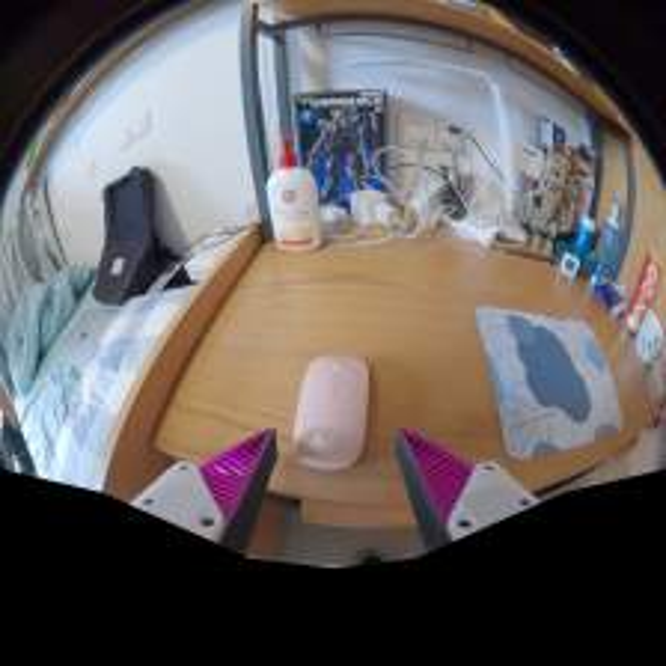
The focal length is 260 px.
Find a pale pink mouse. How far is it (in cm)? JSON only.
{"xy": [331, 411], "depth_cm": 21.0}
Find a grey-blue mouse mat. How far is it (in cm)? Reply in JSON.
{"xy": [551, 373], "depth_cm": 23.3}
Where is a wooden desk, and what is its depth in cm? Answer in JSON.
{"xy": [388, 313], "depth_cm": 32.3}
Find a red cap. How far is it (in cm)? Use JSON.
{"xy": [286, 159], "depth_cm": 33.1}
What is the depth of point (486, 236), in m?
0.423
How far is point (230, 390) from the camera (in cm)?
25.8
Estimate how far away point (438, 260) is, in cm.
40.7
